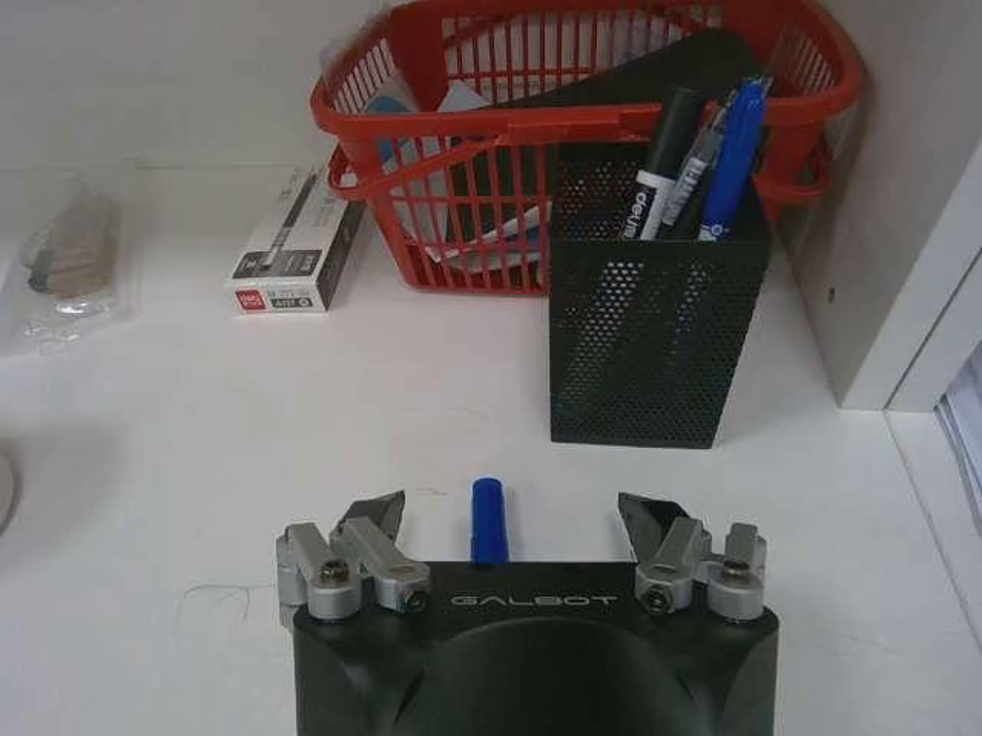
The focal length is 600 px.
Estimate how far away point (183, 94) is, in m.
0.463
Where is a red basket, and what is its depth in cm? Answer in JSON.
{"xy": [462, 152], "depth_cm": 26.4}
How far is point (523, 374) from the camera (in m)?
0.308
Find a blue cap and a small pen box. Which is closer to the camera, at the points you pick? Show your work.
Blue cap: pixel (487, 519), depth: about 23.5 cm
Small pen box: pixel (301, 252), depth: about 36.5 cm
Compare the depths: 23.5 < 36.5
Answer: blue cap
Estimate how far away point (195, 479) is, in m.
0.281
